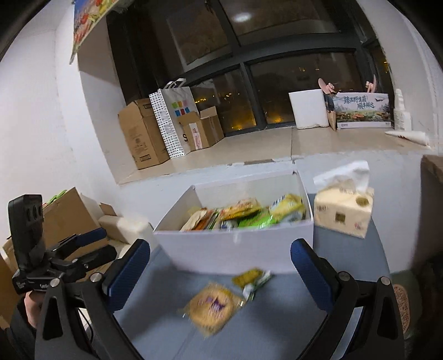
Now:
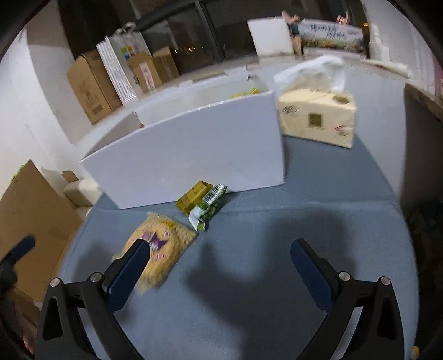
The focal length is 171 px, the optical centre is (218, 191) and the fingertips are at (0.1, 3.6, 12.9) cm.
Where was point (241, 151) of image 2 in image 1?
[285, 251]
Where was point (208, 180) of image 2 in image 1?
[259, 267]
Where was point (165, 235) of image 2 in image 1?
[225, 301]
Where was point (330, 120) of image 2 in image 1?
[351, 219]
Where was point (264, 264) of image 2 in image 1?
[294, 325]
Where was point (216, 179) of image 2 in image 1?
[263, 265]
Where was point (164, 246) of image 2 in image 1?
[224, 308]
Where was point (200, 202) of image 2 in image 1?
[252, 281]
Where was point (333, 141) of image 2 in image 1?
[352, 233]
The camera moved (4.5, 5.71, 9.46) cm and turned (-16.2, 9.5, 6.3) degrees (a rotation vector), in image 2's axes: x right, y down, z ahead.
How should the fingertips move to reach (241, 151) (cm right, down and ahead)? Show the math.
In image 1: (285, 251)
Lens distortion: too large to triangulate
Depth ≈ 17.9 cm
Right of the camera ≈ 2.5 cm
Down from the camera ≈ -4.4 cm
Offset = (right, down, depth) − fingertips = (2.5, -4.4, 17.9) − (0.1, 3.6, 12.9) = (2.4, -8.0, 5.0) cm
Is that point where the fingertips would close? no
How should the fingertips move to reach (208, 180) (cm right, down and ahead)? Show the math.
In image 1: (259, 267)
Lens distortion: too large to triangulate
Depth ≈ 21.3 cm
Right of the camera = (x − centre x) × depth ÷ focal length = (208 − 218) × 21.3 ÷ 171 = -1.2 cm
Down from the camera = (y − centre y) × depth ÷ focal length = (180 − 191) × 21.3 ÷ 171 = -1.4 cm
Offset = (right, down, depth) − fingertips = (-1.2, -1.4, 21.3) − (0.1, 3.6, 12.9) = (-1.3, -5.0, 8.4) cm
Is that point where the fingertips would close? no
